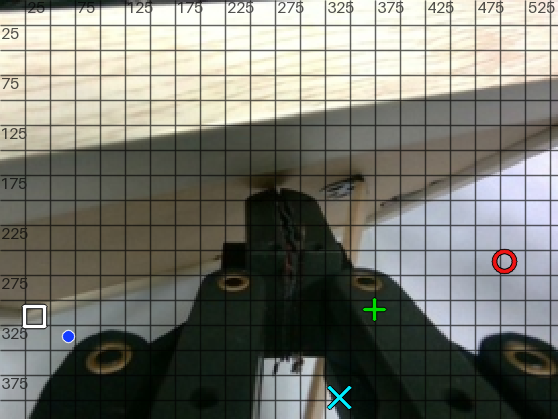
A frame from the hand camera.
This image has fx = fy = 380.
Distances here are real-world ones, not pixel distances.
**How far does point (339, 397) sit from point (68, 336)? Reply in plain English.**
Somewhere around 7.0 inches.

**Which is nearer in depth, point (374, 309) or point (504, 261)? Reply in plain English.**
Point (374, 309), by the look of it.

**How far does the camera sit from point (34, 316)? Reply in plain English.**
I'd say 7.5 inches.

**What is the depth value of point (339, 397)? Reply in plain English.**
2.9 inches from the camera.

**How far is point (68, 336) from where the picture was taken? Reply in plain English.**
Roughly 7.7 inches from the viewpoint.

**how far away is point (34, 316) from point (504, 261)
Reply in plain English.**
I'd say 12.5 inches.

